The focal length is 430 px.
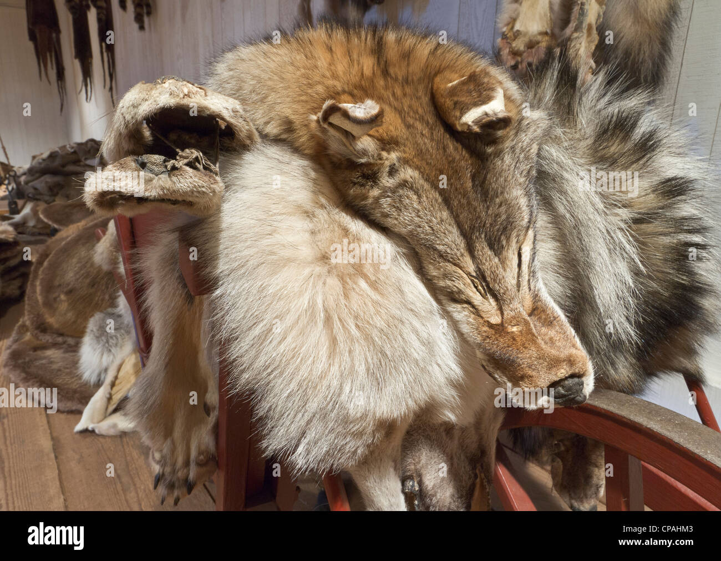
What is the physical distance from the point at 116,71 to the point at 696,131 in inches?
156

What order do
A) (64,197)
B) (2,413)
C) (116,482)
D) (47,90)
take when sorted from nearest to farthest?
1. (116,482)
2. (2,413)
3. (64,197)
4. (47,90)

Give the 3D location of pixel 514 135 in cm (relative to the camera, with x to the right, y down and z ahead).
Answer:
(22, -21, 62)

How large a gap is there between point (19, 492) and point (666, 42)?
2.02m

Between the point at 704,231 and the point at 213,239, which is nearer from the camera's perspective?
the point at 213,239

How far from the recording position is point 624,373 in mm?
865

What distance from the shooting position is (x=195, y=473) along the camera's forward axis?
0.82 m

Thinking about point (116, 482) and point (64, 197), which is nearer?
point (116, 482)

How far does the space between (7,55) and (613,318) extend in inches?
177

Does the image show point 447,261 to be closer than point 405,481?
Yes

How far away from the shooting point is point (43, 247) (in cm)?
194

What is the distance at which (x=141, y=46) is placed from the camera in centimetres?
297

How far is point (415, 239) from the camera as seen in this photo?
0.60m

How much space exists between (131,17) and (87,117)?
127 centimetres

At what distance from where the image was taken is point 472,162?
1.94 ft

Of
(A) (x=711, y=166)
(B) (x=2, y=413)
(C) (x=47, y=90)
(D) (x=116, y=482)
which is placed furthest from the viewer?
(C) (x=47, y=90)

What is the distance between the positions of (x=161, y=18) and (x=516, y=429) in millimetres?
2998

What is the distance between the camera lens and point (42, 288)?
1.77 meters

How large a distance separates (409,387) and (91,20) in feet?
14.1

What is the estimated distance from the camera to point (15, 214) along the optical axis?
2.97 m

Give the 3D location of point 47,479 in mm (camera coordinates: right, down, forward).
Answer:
(-903, 575, 1248)

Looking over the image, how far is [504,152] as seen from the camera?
2.00 feet

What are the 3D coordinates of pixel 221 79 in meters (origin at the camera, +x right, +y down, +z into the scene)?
(-0.21, -0.31, 0.66)
